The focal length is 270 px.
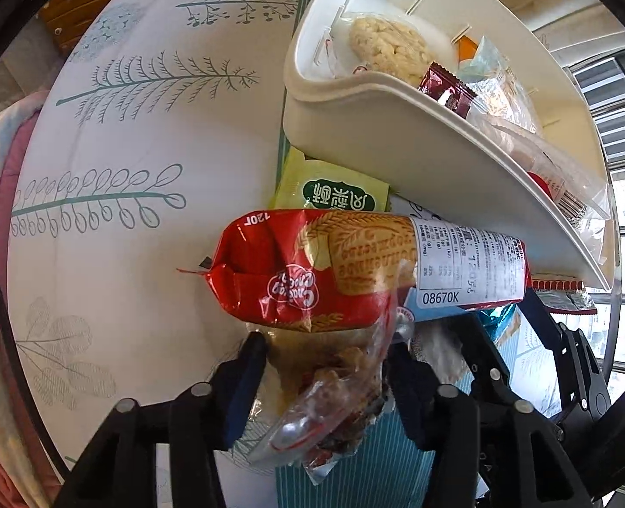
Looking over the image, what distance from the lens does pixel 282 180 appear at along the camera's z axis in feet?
0.462

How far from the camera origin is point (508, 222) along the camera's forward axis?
128 millimetres

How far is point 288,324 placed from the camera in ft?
0.279

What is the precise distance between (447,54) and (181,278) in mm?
312

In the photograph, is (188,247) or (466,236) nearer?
(466,236)

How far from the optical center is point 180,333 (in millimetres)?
129

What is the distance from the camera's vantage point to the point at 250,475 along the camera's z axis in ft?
0.425

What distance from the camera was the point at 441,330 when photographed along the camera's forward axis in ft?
0.506

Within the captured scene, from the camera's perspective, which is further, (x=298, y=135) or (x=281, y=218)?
(x=298, y=135)

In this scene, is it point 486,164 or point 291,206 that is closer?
point 486,164

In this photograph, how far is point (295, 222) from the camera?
8.9cm

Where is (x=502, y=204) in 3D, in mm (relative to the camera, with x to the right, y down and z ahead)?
(97, -27, 112)

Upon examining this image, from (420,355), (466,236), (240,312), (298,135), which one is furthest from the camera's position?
(420,355)

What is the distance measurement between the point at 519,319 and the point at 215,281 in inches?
9.03

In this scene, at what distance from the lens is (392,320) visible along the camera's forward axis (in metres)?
0.093

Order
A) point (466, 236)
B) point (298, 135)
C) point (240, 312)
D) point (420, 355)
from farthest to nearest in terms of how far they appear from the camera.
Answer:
point (420, 355) > point (298, 135) > point (466, 236) > point (240, 312)

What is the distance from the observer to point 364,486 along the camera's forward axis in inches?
5.85

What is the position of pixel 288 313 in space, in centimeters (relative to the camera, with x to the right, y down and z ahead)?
(-0.8, 1.9, 8.5)

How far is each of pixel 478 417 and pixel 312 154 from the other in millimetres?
138

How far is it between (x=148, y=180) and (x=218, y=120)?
0.054m

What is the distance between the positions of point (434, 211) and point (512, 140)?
7.4 centimetres

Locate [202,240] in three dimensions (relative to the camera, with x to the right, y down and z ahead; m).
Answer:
(-0.059, -0.008, 0.136)
